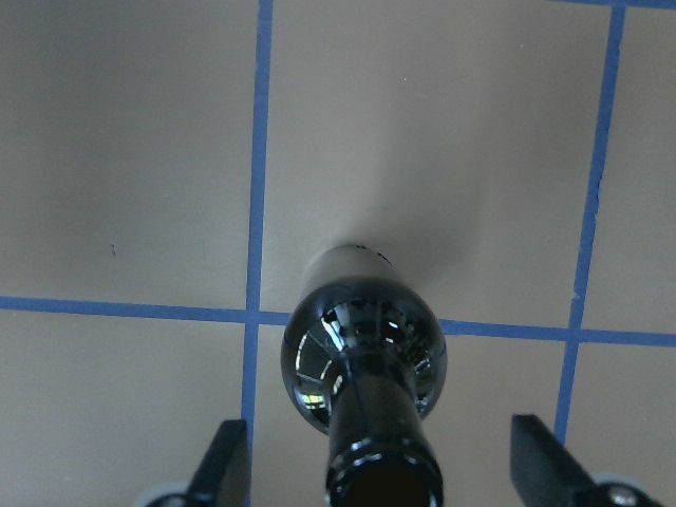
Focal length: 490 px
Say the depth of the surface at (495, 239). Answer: About 353 millimeters from the camera.
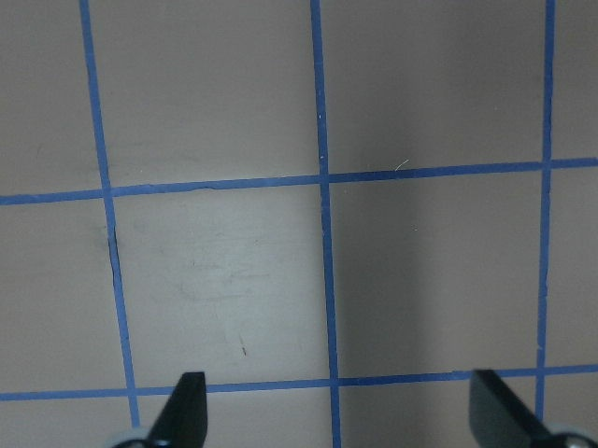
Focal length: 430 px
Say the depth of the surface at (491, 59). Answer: About 450 millimeters from the camera.
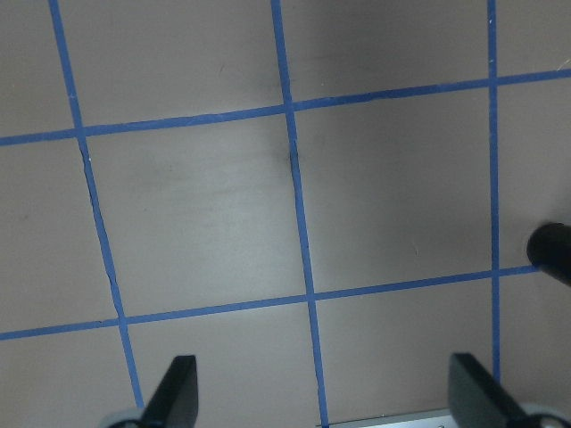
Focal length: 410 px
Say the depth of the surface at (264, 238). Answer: About 507 millimeters from the camera.
